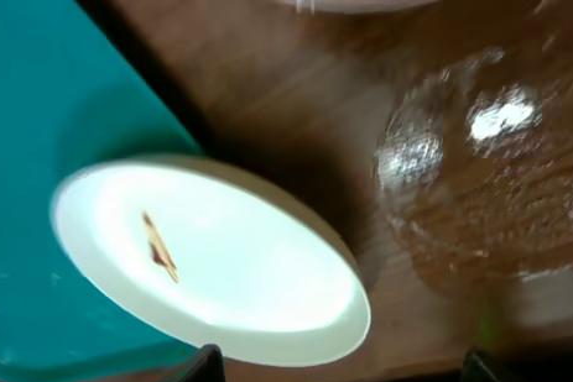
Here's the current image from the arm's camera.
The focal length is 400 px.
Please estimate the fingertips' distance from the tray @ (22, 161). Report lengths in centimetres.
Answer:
23.2
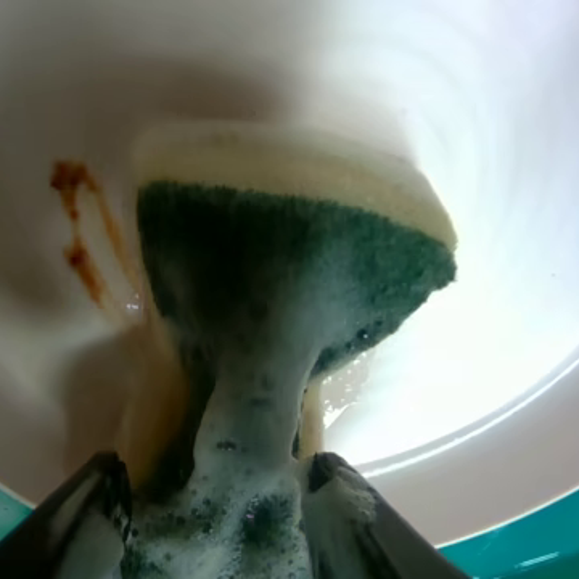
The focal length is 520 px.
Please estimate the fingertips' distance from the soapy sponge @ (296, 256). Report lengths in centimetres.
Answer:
4.4
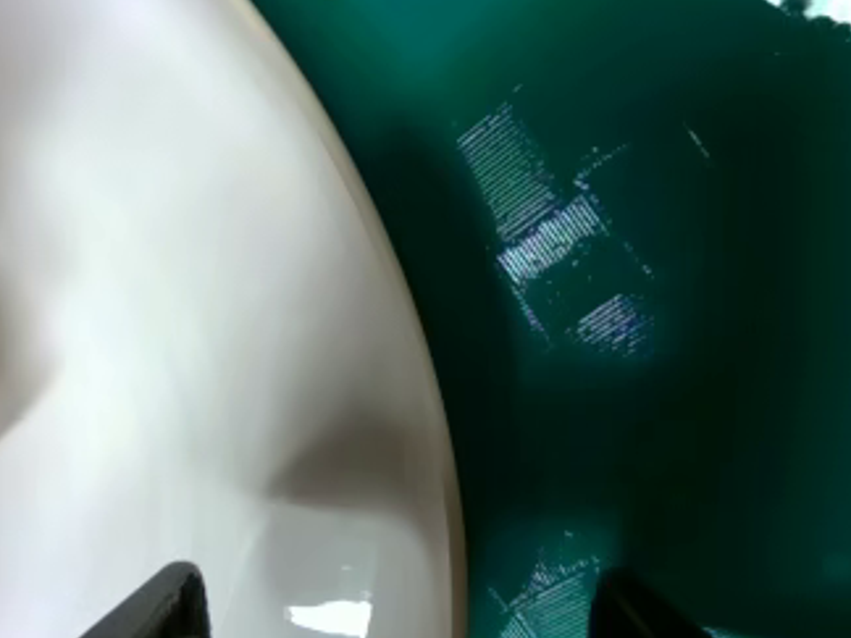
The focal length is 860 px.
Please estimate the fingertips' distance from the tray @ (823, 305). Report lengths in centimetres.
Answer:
5.7
